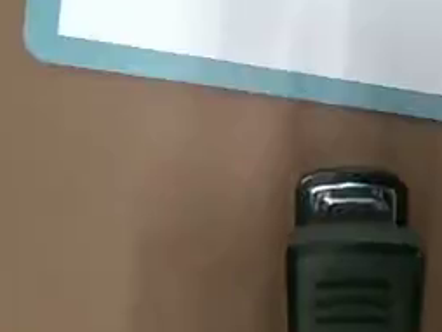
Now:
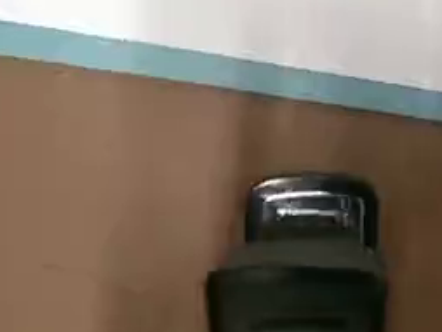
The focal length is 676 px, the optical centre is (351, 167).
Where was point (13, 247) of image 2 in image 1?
[98, 230]
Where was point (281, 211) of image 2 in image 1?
[325, 199]
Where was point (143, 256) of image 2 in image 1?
[206, 238]
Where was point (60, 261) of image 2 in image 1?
[137, 242]
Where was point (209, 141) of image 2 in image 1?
[262, 141]
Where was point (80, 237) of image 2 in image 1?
[154, 221]
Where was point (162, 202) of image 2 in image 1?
[223, 192]
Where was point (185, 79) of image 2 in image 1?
[242, 88]
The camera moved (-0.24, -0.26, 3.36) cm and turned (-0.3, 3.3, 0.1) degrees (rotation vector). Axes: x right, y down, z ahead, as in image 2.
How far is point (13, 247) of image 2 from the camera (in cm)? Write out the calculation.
Same point in image 1: (98, 230)
Lens distortion: small
With the camera's turn undone = (98, 230) rotated by (0.3, -3.3, -0.1) degrees = (53, 228)
Shift in x = 53 − 13 = 40 px
Pixels from centre = 53 − 351 = -298 px
Depth = (focal length × move right − pixels from centre × move ahead) / shift = (676 × (-0.24) − (-298) × 3.36) / 40 = (-162.24 − (-1001.28)) / 40 = 839.04 / 40 = 21.0 cm
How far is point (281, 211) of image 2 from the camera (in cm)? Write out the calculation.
Same point in image 1: (325, 199)
Lens distortion: small
With the camera's turn undone = (325, 199) rotated by (0.3, -3.3, -0.1) degrees = (286, 196)
Shift in y = 196 − 211 = -15 px
Pixels from centre = 196 − 167 = 29 px
Depth = (focal length × move down − pixels from centre × move ahead) / shift = (676 × (-0.26) − 29 × 3.36) / (-15) = (-175.76 − 97.44) / (-15) = -273.2 / (-15) = 18.2 cm
